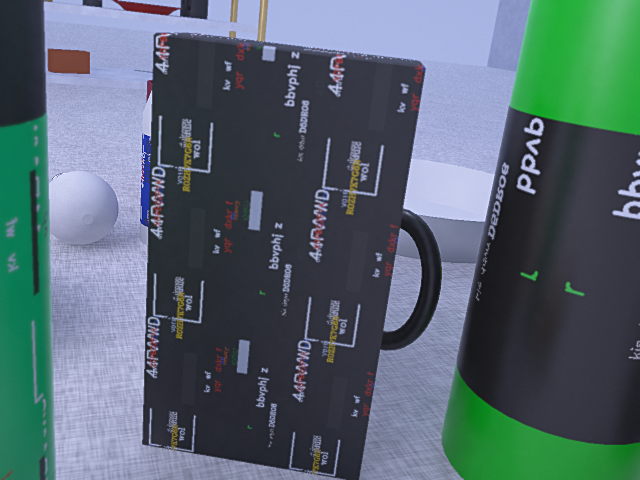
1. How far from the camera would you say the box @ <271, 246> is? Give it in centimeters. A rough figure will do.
23 cm
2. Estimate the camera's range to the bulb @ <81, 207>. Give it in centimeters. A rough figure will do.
45 cm
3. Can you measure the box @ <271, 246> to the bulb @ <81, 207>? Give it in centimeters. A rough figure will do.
26 cm
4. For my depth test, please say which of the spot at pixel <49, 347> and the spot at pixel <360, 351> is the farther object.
the spot at pixel <360, 351>
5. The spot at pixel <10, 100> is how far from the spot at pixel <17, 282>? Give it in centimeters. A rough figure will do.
4 cm
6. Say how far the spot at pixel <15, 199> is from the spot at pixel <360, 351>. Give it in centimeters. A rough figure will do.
14 cm
